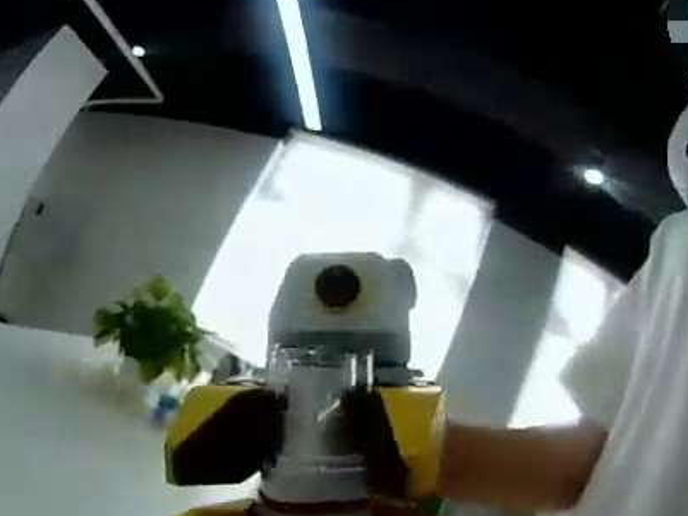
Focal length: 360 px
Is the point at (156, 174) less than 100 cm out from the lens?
no
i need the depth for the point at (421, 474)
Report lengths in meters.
It's about 0.060 m away.
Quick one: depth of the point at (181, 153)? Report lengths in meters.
The depth is 2.717 m.
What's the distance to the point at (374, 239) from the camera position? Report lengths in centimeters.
Depth: 255.0 cm.
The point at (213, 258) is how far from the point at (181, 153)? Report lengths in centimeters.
Straight line: 101.5 cm.
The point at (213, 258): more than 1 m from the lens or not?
yes
